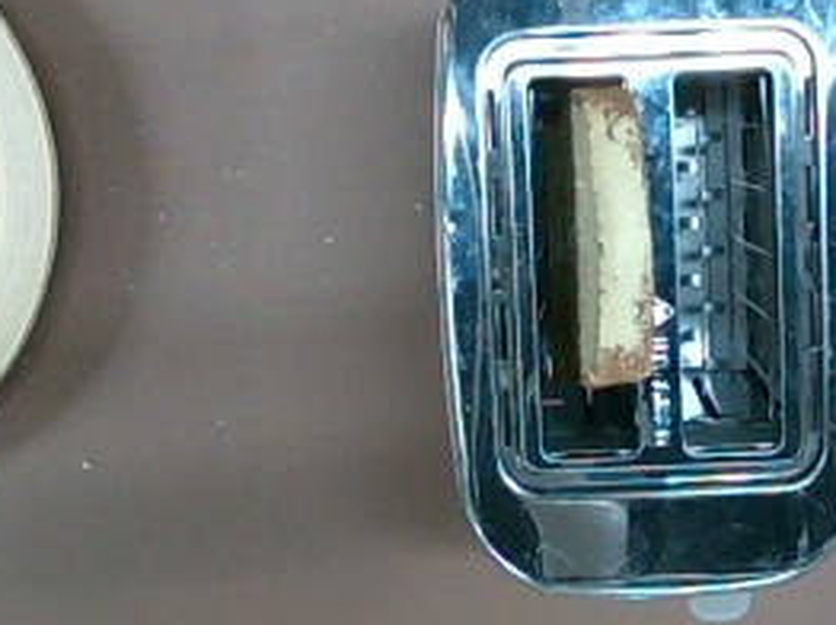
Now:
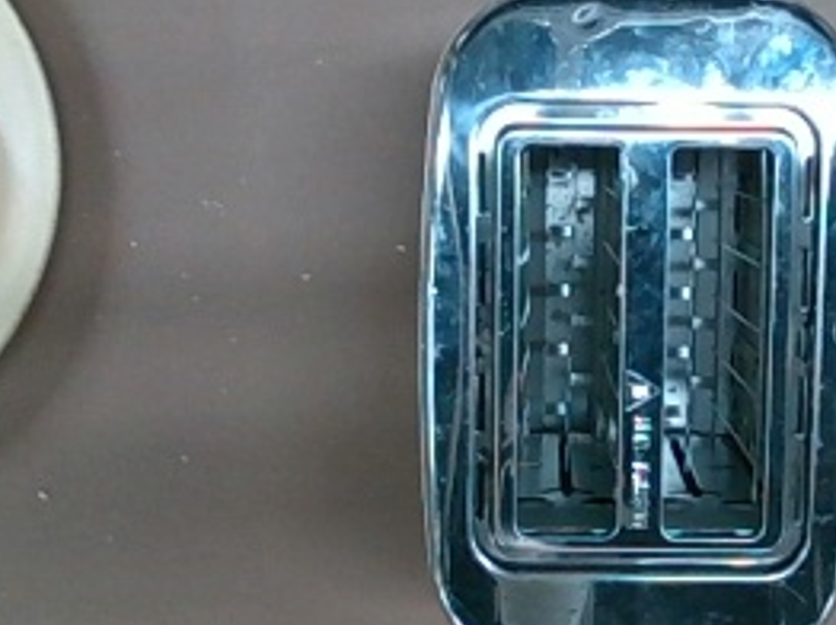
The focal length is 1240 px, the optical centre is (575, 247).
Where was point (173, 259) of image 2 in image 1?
[201, 229]
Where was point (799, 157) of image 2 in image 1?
[797, 78]
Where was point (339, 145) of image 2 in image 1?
[355, 109]
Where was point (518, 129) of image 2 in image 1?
[523, 65]
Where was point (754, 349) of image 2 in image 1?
[767, 278]
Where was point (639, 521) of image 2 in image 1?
[662, 439]
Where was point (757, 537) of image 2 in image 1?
[777, 449]
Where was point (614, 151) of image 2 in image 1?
[617, 82]
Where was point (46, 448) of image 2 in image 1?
[88, 419]
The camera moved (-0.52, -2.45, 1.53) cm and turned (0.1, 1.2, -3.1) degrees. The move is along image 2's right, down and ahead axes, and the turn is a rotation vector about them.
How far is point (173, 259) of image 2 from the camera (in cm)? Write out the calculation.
In image 1: (201, 229)
Lens distortion: small
Corrected for the turn = (201, 229) rotated by (-0.1, -1.2, 3.1) degrees = (174, 210)
Shift in y = 210 - 259 = -49 px
Pixels from centre = 210 - 247 = -37 px
Depth = (focal length · move down - pixels from centre · move ahead) / shift = (1240 · (-2.45) - (-37) · 1.53) / (-49) = (-3038 - (-56.61)) / (-49) = -2981.39 / (-49) = 60.8 cm
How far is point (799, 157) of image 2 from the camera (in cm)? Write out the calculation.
In image 1: (797, 78)
Lens distortion: small
Corrected for the turn = (797, 78) rotated by (-0.1, -1.2, 3.1) degrees = (779, 92)
Shift in y = 92 - 157 = -65 px
Pixels from centre = 92 - 247 = -155 px
Depth = (focal length · move down - pixels from centre · move ahead) / shift = (1240 · (-2.45) - (-155) · 1.53) / (-65) = (-3038 - (-237.15)) / (-65) = -2800.85 / (-65) = 43.1 cm
